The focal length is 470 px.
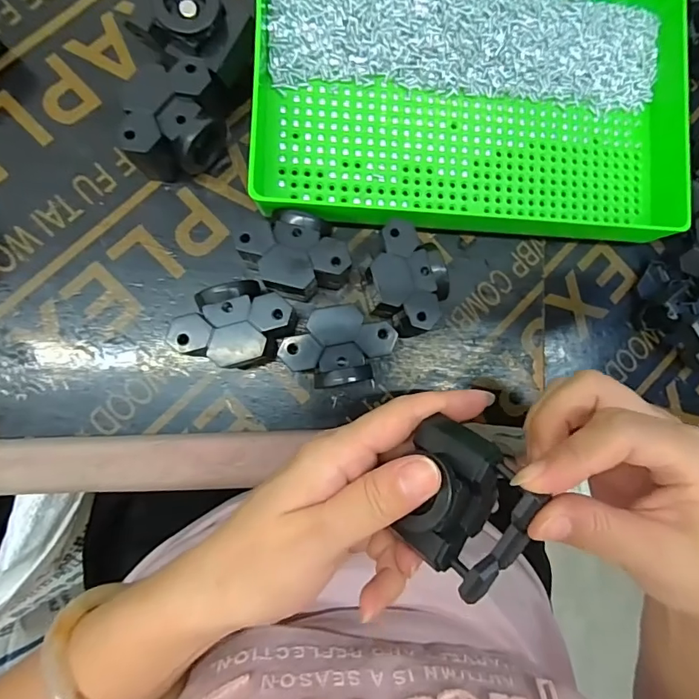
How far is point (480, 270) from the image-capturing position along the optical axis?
0.916ft

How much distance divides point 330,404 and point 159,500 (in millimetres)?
242

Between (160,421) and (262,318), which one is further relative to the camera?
(160,421)

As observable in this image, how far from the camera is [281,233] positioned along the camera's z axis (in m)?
0.235

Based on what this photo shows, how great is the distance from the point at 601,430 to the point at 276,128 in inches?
8.92

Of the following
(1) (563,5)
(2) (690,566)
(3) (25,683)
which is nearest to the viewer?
(2) (690,566)

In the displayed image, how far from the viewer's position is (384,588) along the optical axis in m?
0.211

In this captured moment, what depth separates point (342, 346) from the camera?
9.26 inches

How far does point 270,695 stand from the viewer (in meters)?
0.221

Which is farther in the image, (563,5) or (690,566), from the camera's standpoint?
(563,5)

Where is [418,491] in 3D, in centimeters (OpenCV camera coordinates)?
(2.9, 5.7, 18.7)

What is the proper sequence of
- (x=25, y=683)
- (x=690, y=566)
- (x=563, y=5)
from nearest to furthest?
(x=690, y=566) → (x=25, y=683) → (x=563, y=5)

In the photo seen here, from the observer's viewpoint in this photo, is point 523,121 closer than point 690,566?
No

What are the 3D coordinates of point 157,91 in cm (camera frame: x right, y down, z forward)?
(-9.3, -12.7, 23.6)

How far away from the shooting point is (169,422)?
10.52 inches

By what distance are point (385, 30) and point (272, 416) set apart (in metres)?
0.226

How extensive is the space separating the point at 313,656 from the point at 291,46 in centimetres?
32.2

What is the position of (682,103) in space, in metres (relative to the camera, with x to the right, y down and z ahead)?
(0.194, -0.143, 0.250)

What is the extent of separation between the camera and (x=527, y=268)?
11.03 inches

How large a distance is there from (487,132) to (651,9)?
129 millimetres

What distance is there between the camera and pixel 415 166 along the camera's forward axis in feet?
0.874

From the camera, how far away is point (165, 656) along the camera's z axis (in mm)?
207

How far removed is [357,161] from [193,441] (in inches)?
7.06
